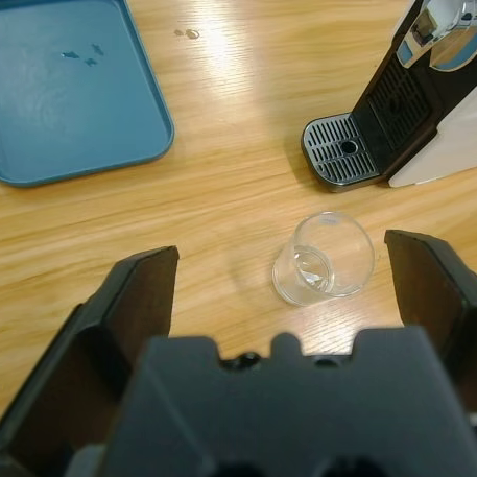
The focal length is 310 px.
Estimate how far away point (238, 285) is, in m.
0.305
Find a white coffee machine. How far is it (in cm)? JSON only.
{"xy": [474, 73], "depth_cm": 22.2}
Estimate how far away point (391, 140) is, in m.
0.317
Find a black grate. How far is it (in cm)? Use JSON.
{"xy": [398, 101], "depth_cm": 29.2}
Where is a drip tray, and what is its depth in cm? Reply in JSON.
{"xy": [333, 141], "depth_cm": 34.3}
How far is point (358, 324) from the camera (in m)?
0.325
